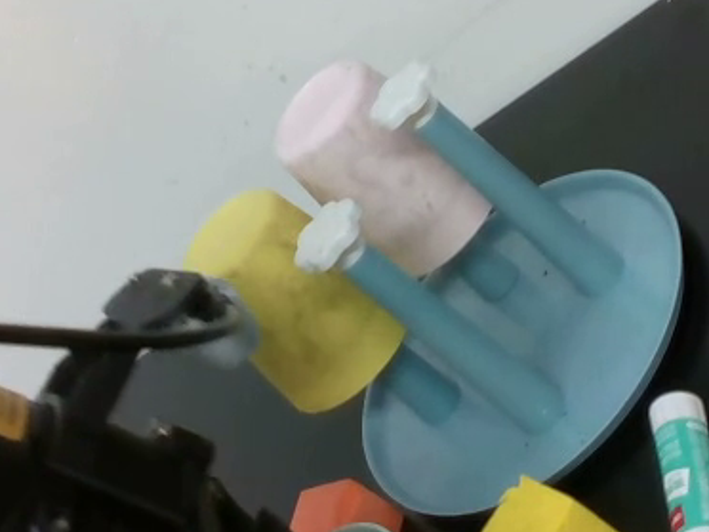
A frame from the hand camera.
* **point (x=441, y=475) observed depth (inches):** 17.1
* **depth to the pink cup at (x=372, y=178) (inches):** 16.0
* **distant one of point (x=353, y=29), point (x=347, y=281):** point (x=353, y=29)
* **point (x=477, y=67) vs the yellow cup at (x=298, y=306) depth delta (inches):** 6.6
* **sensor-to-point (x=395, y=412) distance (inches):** 18.7
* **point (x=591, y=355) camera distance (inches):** 16.2
